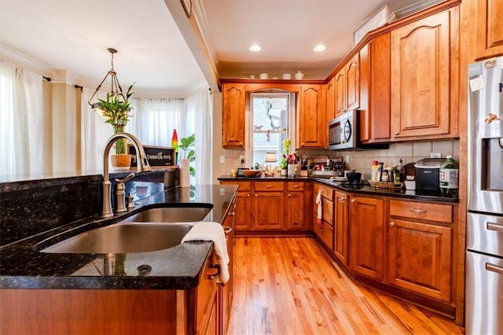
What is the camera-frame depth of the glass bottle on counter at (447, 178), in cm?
192.8
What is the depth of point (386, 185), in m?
2.322
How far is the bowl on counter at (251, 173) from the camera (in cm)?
370.3
